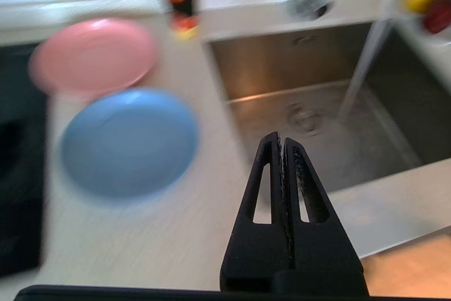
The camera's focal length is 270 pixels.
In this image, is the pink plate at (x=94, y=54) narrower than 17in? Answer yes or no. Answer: Yes
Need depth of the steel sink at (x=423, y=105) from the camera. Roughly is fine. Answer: Around 65cm
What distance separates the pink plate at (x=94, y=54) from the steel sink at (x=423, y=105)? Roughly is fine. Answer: Around 74cm
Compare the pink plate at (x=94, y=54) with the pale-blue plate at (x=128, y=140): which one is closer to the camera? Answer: The pale-blue plate
